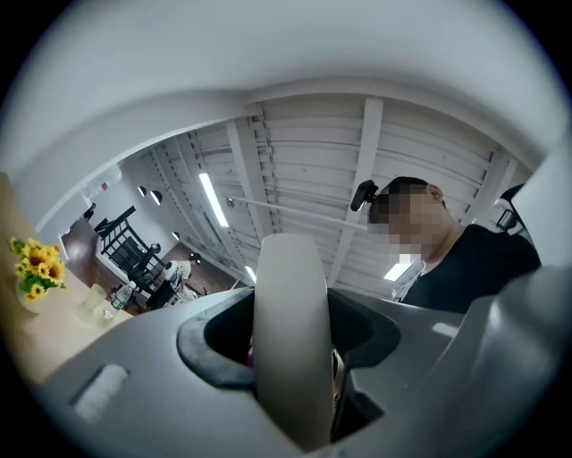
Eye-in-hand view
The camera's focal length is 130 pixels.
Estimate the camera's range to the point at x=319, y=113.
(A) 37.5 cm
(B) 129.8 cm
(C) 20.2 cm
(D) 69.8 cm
B
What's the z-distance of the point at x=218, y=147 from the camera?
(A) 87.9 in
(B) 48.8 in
A
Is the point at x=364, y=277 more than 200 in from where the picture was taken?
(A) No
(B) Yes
A
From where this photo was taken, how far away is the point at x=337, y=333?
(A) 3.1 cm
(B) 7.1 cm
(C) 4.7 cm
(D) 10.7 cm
B
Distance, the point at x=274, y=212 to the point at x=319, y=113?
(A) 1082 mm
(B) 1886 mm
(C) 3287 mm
B
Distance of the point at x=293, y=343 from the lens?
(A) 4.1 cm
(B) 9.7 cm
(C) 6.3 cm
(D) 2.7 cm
C
